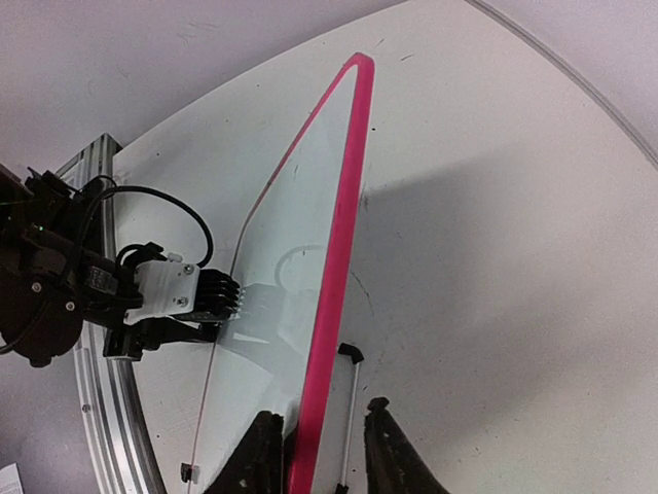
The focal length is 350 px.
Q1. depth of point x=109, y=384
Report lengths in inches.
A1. Along the camera's viewing axis, point x=109, y=384 is 14.7 inches out.

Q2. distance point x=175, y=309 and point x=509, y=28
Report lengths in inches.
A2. The 3D distance between point x=175, y=309 and point x=509, y=28 comes to 24.3 inches.

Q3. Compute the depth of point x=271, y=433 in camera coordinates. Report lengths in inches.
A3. Looking through the camera, point x=271, y=433 is about 3.1 inches away.

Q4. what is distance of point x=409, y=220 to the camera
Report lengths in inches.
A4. Point x=409, y=220 has a depth from the camera of 14.3 inches.

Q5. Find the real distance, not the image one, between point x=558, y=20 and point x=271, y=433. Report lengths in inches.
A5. The segment joining point x=558, y=20 and point x=271, y=433 has a length of 23.8 inches.

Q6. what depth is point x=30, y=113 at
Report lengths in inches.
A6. The z-distance from the camera to point x=30, y=113 is 17.6 inches.

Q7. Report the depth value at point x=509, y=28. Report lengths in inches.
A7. From the lens, point x=509, y=28 is about 17.7 inches away.

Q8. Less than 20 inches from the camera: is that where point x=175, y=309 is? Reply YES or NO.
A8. YES

